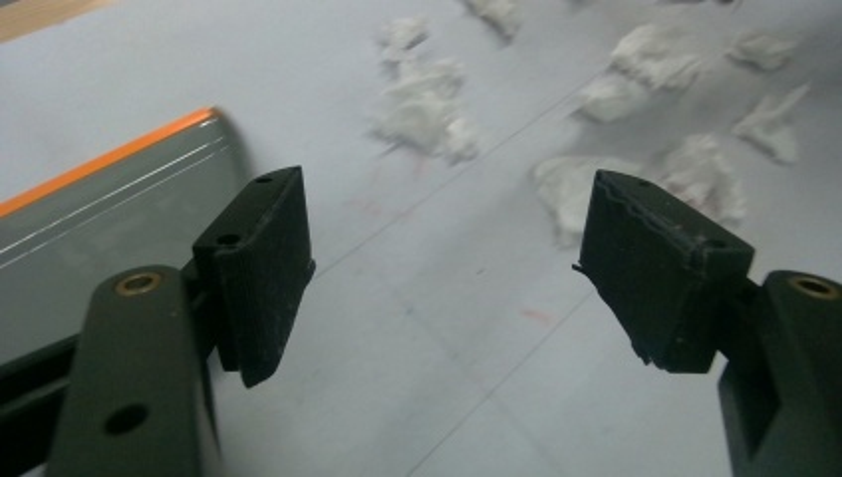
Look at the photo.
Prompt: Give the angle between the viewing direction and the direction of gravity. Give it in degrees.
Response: about 30°

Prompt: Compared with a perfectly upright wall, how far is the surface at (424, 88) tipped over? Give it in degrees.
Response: about 79°

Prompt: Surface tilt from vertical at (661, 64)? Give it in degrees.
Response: about 87°

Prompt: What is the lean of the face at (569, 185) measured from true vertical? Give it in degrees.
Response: about 77°

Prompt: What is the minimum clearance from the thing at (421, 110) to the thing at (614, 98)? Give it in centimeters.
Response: about 6.4 cm

